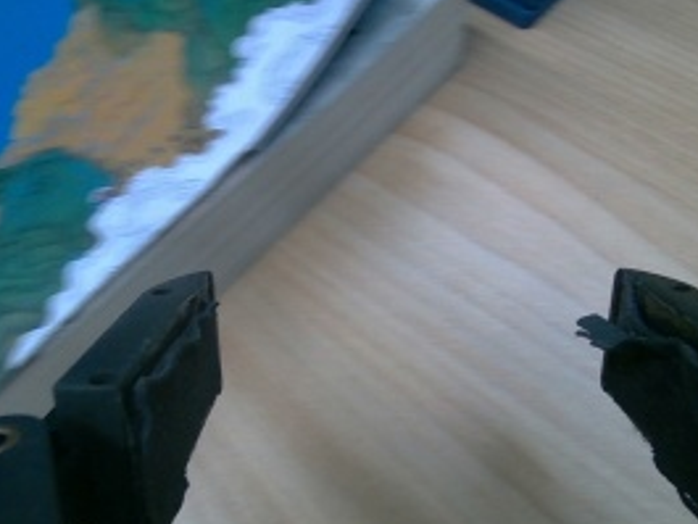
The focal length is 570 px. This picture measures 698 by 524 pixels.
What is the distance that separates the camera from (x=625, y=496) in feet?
0.385

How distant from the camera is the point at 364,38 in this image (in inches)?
5.41

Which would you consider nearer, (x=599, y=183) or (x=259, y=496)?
(x=259, y=496)

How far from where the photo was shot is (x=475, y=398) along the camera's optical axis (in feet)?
0.426

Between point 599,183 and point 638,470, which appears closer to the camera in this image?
point 638,470

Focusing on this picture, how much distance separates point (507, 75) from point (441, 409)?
0.105 meters

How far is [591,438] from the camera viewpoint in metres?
0.123

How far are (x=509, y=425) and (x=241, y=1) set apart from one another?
116mm

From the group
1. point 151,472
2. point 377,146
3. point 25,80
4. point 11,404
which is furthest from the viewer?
point 377,146

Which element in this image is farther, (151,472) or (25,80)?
(25,80)

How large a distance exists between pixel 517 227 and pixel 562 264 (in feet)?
0.049

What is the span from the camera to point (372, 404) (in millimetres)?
131

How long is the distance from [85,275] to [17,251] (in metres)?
0.018

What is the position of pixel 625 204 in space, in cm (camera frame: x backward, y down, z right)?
(-15.0, -1.5, 7.4)

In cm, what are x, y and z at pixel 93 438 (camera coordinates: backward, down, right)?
(-6.2, 1.9, -2.7)

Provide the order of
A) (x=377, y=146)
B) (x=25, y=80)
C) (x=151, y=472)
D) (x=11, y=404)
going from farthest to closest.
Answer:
(x=377, y=146)
(x=25, y=80)
(x=11, y=404)
(x=151, y=472)

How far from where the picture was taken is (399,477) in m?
0.123

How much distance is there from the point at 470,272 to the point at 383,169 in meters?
0.039

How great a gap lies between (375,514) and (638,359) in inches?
2.55

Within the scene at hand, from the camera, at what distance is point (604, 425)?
12.5 cm

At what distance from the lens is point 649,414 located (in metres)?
0.083

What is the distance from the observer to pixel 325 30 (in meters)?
0.128

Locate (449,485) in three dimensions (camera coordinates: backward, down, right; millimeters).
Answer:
(-122, 48, 22)
